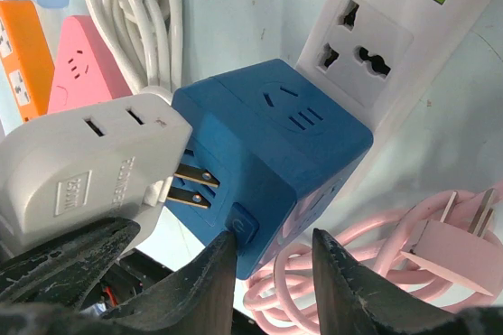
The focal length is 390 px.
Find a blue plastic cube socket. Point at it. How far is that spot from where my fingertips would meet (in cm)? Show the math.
Where the fingertips would meet: at (274, 238), depth ≈ 14.9 cm
Blue plastic cube socket: at (279, 143), depth ≈ 13.3 cm
Forward = object depth − fingertip depth = 13.3 − 14.9 = -1.6 cm
Right of the fingertips ≈ 0.2 cm
Down from the fingertips ≈ -3.4 cm
Straight-line distance = √(forward² + right² + down²) = √((-1.6)² + 0.2² + (-3.4)²) = 3.8 cm
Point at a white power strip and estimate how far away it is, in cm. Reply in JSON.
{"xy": [395, 20], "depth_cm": 14.2}
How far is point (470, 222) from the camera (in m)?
0.155
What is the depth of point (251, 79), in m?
0.150
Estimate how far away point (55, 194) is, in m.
0.096
